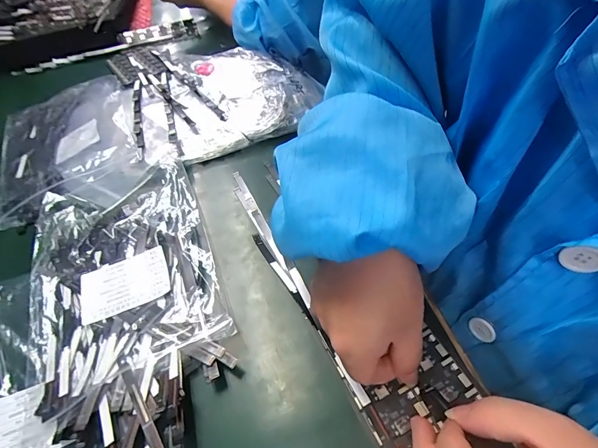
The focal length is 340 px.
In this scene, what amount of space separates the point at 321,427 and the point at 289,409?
0.95 inches

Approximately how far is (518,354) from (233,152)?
1.073 ft

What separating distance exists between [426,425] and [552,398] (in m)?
0.112

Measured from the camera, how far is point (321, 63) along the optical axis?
0.598 m

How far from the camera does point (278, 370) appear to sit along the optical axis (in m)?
0.249

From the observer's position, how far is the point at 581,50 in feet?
0.399

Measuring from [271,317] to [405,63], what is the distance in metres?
0.201

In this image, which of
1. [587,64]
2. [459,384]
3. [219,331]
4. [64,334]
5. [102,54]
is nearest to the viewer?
[587,64]

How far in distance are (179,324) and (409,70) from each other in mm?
236

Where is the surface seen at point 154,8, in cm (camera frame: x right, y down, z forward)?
(-29.3, -43.9, 70.7)

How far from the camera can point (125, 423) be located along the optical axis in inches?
9.01

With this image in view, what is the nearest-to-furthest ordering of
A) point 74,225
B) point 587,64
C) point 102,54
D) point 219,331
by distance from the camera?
point 587,64 → point 219,331 → point 74,225 → point 102,54

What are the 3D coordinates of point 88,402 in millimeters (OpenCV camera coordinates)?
(-141, 120, 236)

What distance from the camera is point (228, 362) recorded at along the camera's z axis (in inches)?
9.44

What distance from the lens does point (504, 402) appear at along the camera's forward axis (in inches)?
6.87

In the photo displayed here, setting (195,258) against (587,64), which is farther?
(195,258)

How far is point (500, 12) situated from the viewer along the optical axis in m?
0.143

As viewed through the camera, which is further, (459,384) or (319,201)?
(459,384)

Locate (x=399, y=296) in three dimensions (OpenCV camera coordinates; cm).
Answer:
(5.7, 4.1, 19.2)

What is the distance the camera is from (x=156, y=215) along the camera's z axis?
34.0cm

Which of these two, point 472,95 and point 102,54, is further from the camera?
point 102,54

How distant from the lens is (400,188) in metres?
0.169

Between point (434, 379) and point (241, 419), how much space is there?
132mm
